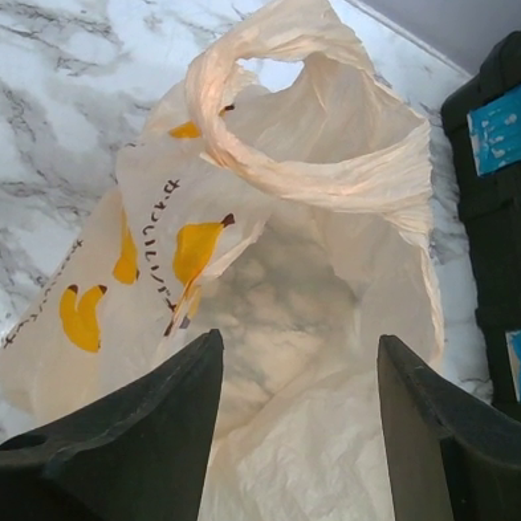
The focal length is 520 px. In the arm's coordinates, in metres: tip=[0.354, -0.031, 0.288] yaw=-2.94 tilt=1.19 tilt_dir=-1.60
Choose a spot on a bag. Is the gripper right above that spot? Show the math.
Bag: pixel (231, 243)
Spot straight below the gripper: (124, 387)
Error right in the picture ≈ 0.002 m
Error up in the picture ≈ 0.051 m
Picture right, in the arm's axes = (cos(yaw), sin(yaw)) = (cos(-2.94), sin(-2.94)) = (-0.980, -0.200)
Picture up, in the arm's axes = (-sin(yaw), cos(yaw)) = (0.200, -0.980)
Move = error right * picture right + error up * picture up = 0.002 * (-0.980, -0.200) + 0.051 * (0.200, -0.980) = (0.008, -0.050) m
Target = tip + move = (0.354, -0.031) + (0.008, -0.050) = (0.362, -0.081) m
Distance to move = sqrt(0.008^2 + (-0.050)^2) = 0.051 m
Lined up (within 0.02 m)? 0.051 >= 0.02, so no
